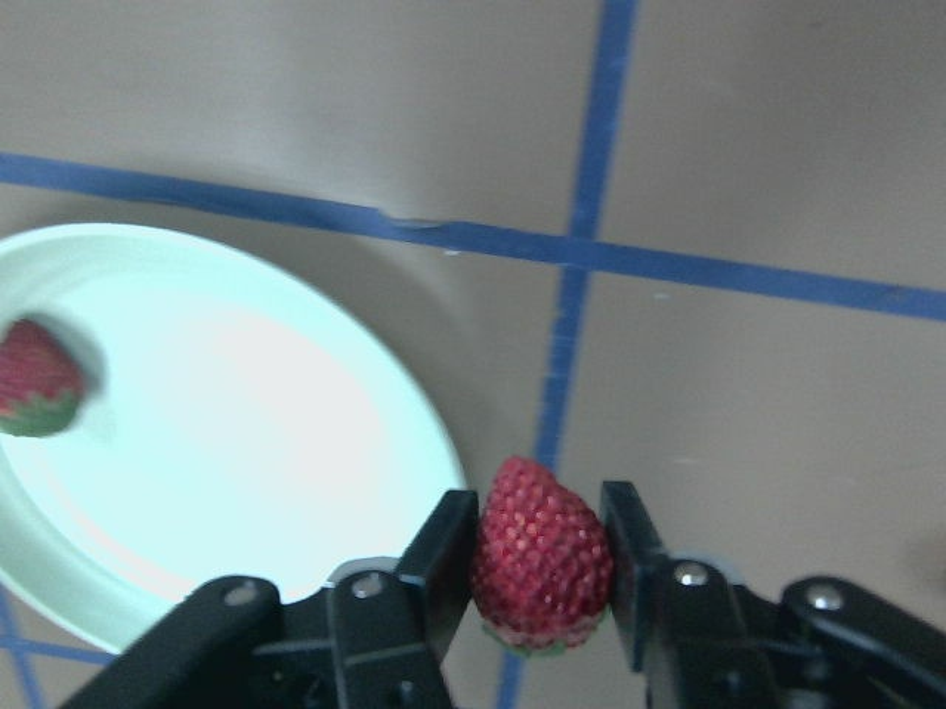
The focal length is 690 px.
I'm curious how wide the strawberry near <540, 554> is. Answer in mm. Probably around 27 mm.
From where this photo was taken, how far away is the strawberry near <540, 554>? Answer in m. It's about 0.131 m away.
